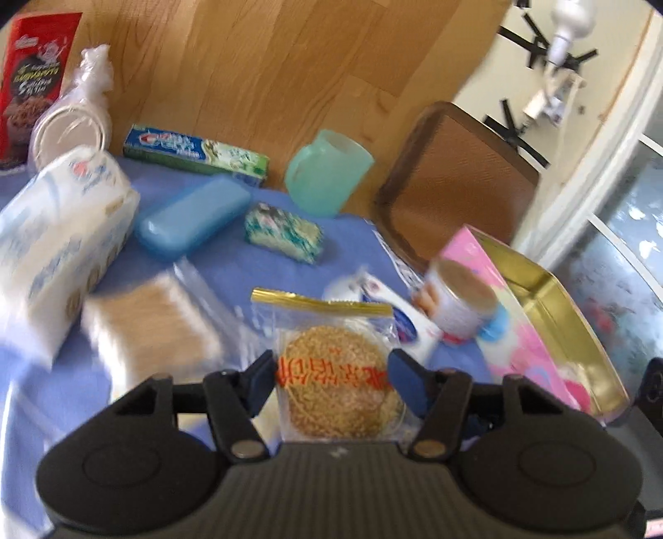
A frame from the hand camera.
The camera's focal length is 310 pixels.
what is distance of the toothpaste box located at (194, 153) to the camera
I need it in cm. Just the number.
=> 33.0
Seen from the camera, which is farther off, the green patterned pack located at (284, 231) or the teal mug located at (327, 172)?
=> teal mug
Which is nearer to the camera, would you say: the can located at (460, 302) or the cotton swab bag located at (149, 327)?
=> cotton swab bag
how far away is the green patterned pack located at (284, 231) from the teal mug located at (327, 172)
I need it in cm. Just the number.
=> 12.4
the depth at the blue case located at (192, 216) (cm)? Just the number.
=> 22.5
